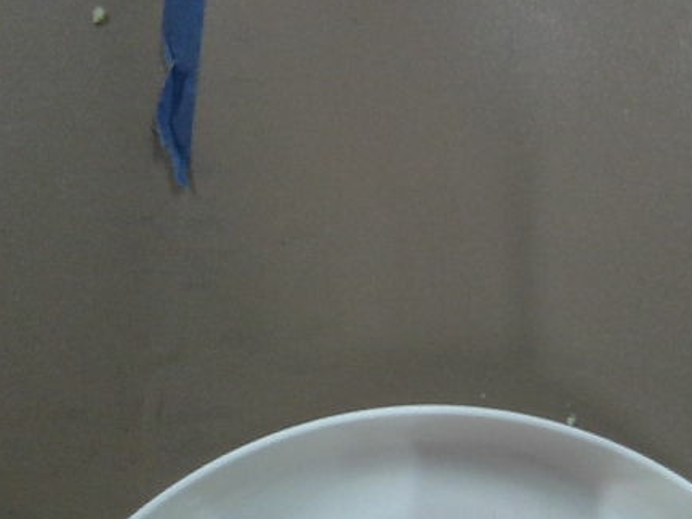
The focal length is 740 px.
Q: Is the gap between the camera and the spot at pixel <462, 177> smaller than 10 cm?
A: No.
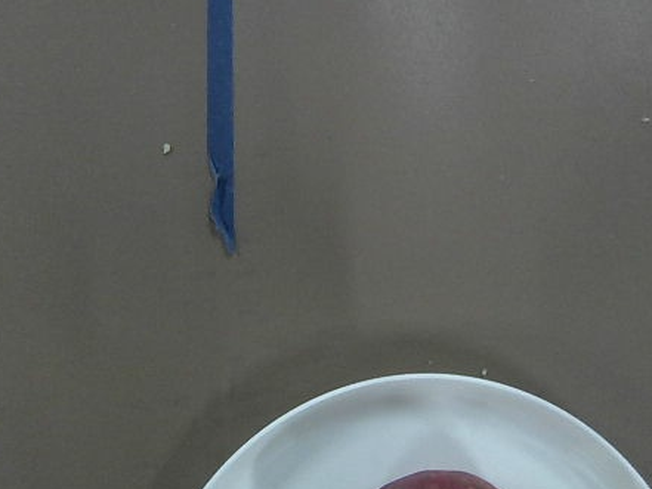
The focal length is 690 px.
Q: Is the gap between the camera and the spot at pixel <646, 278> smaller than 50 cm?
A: Yes.
